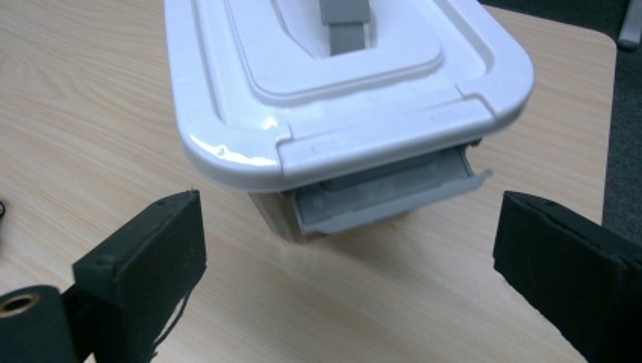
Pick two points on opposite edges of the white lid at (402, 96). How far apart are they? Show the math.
True size: about 15.2 cm
Endpoints: (174, 96), (527, 96)
Size in pixels = 527 - 174 = 353 px
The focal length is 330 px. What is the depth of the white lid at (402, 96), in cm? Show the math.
Distance from the camera = focal length * true size / size in pixels = 330 * 15.2 / 353 = 14.2 cm
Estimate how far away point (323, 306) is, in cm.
22.6
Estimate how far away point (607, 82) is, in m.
0.335
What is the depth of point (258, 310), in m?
0.226
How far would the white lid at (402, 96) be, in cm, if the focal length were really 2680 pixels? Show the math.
Distance from the camera = focal length * true size / size in pixels = 2680 * 15.2 / 353 = 115.4 cm
